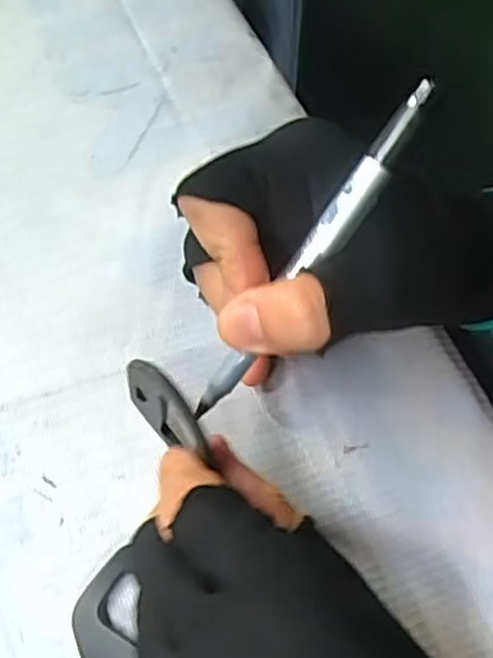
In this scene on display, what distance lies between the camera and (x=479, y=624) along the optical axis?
241mm

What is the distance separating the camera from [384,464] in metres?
0.259

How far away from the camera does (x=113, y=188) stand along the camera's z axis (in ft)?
0.971

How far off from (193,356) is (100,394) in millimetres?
38

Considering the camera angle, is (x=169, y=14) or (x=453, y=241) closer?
(x=453, y=241)

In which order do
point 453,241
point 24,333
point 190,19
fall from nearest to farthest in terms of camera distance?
point 453,241
point 24,333
point 190,19

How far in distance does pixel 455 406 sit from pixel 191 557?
14.0 cm

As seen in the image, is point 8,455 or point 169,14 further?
point 169,14

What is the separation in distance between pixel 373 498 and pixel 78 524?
0.103 meters

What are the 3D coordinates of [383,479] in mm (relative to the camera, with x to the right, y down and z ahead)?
(47, 53, 256)

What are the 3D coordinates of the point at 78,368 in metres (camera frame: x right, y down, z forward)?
(-0.063, 0.015, 0.260)

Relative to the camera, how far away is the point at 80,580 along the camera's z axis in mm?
231

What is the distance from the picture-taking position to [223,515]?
17.2 centimetres

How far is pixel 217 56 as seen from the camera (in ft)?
1.083

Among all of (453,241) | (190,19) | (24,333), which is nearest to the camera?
(453,241)

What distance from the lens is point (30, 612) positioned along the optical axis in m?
0.225

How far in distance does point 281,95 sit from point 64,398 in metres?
0.169

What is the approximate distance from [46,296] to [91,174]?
61mm

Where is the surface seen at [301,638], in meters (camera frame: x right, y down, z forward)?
(0.012, 0.069, 0.159)

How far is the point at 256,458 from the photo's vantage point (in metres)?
0.256

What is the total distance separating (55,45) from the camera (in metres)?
0.325

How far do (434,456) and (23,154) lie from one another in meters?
0.207

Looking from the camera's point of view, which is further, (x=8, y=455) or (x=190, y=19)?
(x=190, y=19)
